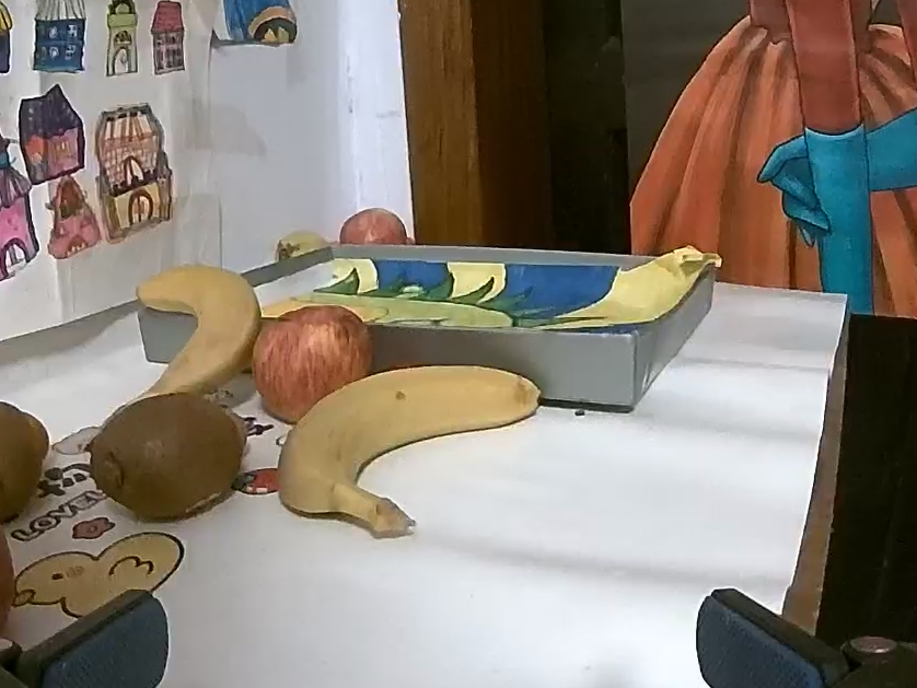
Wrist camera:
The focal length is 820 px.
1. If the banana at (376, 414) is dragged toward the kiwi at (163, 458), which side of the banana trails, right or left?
right
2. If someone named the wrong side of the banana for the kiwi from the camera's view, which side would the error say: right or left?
right
